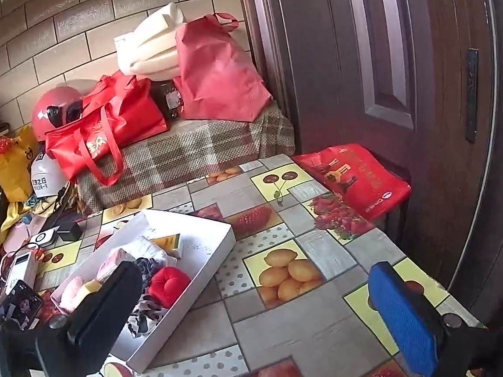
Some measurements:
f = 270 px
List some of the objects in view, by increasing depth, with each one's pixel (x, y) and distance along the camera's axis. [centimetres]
1. black and white scrunchie: [147, 314]; 32.0 cm
2. red fabric ball: [168, 284]; 35.7 cm
3. small yellow box: [172, 245]; 46.3 cm
4. white cardboard box: [207, 243]; 49.2 cm
5. red tote bag: [120, 111]; 68.3 cm
6. white bag: [149, 51]; 71.0 cm
7. pink helmet: [60, 105]; 71.7 cm
8. red tote bag: [217, 80]; 72.4 cm
9. white helmet: [48, 178]; 75.5 cm
10. red plastic packet: [350, 171]; 77.6 cm

